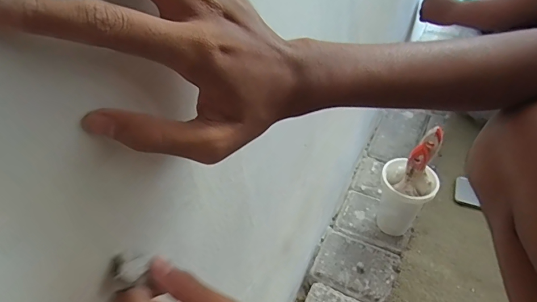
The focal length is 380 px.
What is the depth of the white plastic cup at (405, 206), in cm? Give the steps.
Endpoints: (401, 157), (401, 235)
Real size ≈ 13.7 cm
Size in the image = 235 - 157 = 78 px
Depth = focal length · real size / size in the image = 380 · 13.7 / 78 = 66.7 cm
